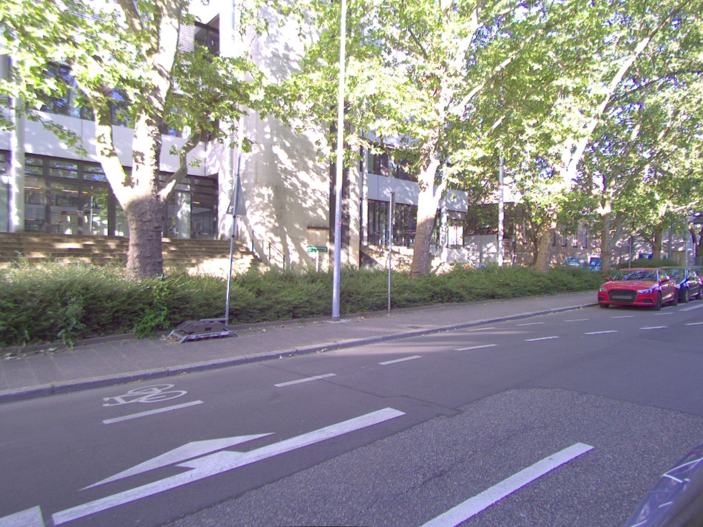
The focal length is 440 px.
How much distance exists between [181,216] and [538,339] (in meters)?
18.5

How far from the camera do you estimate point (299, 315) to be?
33.7 feet

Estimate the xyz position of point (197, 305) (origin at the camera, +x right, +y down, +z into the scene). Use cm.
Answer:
(-305, 81, 844)

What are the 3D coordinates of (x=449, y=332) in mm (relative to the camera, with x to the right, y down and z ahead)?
(2163, 1468, 9833)

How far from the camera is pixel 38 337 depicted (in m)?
6.69

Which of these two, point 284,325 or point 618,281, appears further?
point 618,281

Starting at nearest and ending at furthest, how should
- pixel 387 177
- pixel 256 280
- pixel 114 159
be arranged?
pixel 114 159, pixel 256 280, pixel 387 177

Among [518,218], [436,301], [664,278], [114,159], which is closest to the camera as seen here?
[114,159]

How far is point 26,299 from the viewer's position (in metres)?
6.61

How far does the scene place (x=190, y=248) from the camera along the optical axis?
16.1 m

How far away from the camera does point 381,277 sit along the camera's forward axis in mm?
13439

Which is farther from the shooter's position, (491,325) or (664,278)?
(664,278)

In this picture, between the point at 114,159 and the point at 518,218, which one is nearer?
the point at 114,159

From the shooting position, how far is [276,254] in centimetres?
1906

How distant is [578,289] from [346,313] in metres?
14.7

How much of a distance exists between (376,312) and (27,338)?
7.73 m

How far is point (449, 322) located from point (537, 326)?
2.10 m

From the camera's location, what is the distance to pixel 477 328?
34.8 feet

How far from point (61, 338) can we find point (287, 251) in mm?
12785

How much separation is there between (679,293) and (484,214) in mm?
25920

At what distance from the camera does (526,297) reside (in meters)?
17.4

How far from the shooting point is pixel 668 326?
35.3ft

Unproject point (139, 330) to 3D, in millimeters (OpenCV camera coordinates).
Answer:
(-3794, 1142, 7594)
